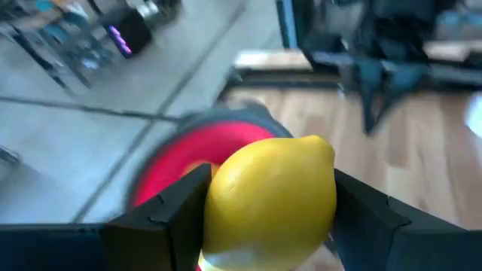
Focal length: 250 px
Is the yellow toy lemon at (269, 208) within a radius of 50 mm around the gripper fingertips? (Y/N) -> Y
